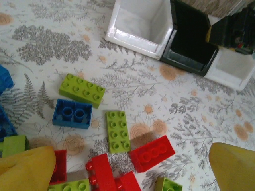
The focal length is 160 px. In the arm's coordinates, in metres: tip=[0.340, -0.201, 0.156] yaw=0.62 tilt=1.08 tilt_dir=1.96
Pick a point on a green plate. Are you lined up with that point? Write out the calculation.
Green plate: pixel (117, 131)
Going straight down, the gripper lands at: (96, 173)
Gap right in the image ≈ 0.031 m
Gap up in the image ≈ 0.062 m
Image right, in the arm's axes = (cos(yaw), sin(yaw)) = (cos(0.62), sin(0.62)) = (0.814, 0.581)
Image up, in the arm's axes = (-sin(yaw), cos(yaw)) = (-0.581, 0.814)
Move = gap right · image right + gap up · image up = 0.031 · (0.814, 0.581) + 0.062 · (-0.581, 0.814) = (-0.011, 0.068) m
Goal = tip + move = (0.340, -0.201) + (-0.011, 0.068) = (0.329, -0.133) m
Distance to move = √((-0.011)² + 0.068²) = 0.069 m
Lined up (within 0.02 m)? 0.069 ≥ 0.02, so no
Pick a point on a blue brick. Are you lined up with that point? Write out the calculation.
Blue brick: pixel (73, 113)
Going straight down, the gripper lands at: (96, 173)
Gap right in the image ≈ -0.038 m
Gap up in the image ≈ 0.078 m
Image right, in the arm's axes = (cos(yaw), sin(yaw)) = (cos(0.62), sin(0.62)) = (0.814, 0.581)
Image up, in the arm's axes = (-sin(yaw), cos(yaw)) = (-0.581, 0.814)
Move = gap right · image right + gap up · image up = -0.038 · (0.814, 0.581) + 0.078 · (-0.581, 0.814) = (-0.076, 0.041) m
Goal = tip + move = (0.340, -0.201) + (-0.076, 0.041) = (0.264, -0.160) m
Distance to move = √((-0.076)² + 0.041²) = 0.086 m
Lined up (within 0.02 m)? 0.086 ≥ 0.02, so no
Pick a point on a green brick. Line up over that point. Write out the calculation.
Green brick: pixel (81, 90)
Going straight down, the gripper lands at: (96, 173)
Gap right in the image ≈ -0.032 m
Gap up in the image ≈ 0.114 m
Image right, in the arm's axes = (cos(yaw), sin(yaw)) = (cos(0.62), sin(0.62)) = (0.814, 0.581)
Image up, in the arm's axes = (-sin(yaw), cos(yaw)) = (-0.581, 0.814)
Move = gap right · image right + gap up · image up = -0.032 · (0.814, 0.581) + 0.114 · (-0.581, 0.814) = (-0.092, 0.074) m
Goal = tip + move = (0.340, -0.201) + (-0.092, 0.074) = (0.248, -0.127) m
Distance to move = √((-0.092)² + 0.074²) = 0.118 m
Lined up before moving (within 0.02 m)? 0.118 ≥ 0.02, so no
